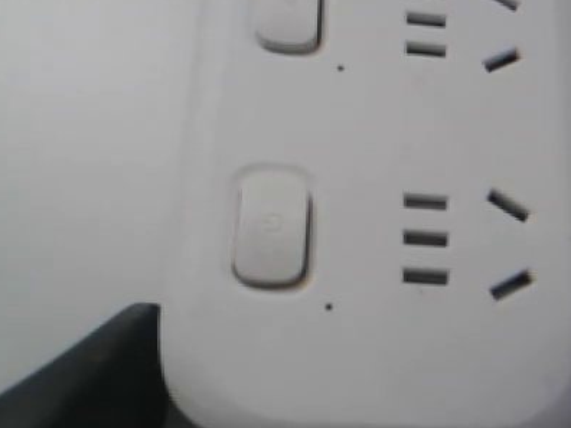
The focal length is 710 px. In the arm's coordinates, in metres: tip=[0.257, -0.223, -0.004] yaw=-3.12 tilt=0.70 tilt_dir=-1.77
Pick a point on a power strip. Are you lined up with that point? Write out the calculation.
Power strip: pixel (384, 284)
Spot straight below the gripper: (383, 380)
Gap right in the image ~ -0.003 m
Gap up in the image ~ 0.014 m
Image right, in the arm's axes = (cos(yaw), sin(yaw)) = (cos(-3.12), sin(-3.12)) = (-1.000, -0.022)
Image up, in the arm's axes = (-sin(yaw), cos(yaw)) = (0.022, -1.000)
Move = gap right * image right + gap up * image up = -0.003 * (-1.000, -0.022) + 0.014 * (0.022, -1.000) = (0.003, -0.014) m
Goal = tip + move = (0.257, -0.223) + (0.003, -0.014) = (0.260, -0.237) m
Distance to move = sqrt(0.003**2 + (-0.014)**2) = 0.014 m
Lined up (within 0.02 m)? 0.014 < 0.02, so yes
